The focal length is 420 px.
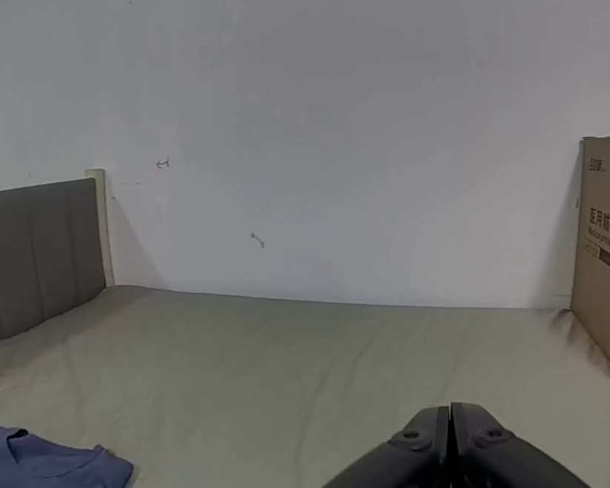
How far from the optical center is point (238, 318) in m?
1.129

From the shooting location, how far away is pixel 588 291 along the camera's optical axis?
88.3cm

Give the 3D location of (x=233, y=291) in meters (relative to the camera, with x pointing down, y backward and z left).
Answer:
(0.145, -1.335, 0.226)

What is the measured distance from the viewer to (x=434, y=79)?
103.2 centimetres

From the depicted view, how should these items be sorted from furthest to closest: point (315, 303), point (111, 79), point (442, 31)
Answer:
point (111, 79)
point (315, 303)
point (442, 31)

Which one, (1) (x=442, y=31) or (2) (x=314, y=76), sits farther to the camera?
(2) (x=314, y=76)

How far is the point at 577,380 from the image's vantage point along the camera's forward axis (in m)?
0.658

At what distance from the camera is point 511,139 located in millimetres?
1001

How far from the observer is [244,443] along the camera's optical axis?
1.999 ft

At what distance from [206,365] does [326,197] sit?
1.845 ft

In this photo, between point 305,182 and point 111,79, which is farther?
point 111,79

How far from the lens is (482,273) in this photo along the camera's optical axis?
1.096 m

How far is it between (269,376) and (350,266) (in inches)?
18.89

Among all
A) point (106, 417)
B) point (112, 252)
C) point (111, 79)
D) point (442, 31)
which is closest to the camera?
point (106, 417)

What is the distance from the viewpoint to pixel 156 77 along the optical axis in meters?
1.279

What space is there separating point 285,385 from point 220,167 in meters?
0.721

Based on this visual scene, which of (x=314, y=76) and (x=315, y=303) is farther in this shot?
(x=315, y=303)

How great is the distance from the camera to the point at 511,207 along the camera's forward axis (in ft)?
3.402

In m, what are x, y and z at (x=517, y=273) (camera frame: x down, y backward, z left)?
(0.087, -1.066, -0.582)

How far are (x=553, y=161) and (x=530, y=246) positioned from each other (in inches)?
9.75

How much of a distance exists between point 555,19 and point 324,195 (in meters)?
0.813

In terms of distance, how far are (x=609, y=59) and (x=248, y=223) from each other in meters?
1.145

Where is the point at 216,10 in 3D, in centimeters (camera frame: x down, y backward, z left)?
(-68.6, -118.0, 31.8)
